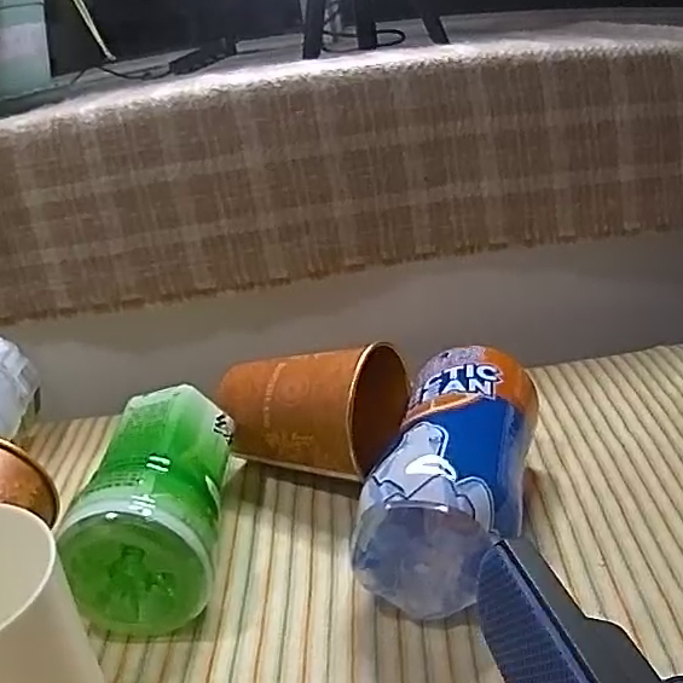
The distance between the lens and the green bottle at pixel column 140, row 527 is 269 millimetres.
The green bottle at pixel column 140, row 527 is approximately 57 millimetres in width.
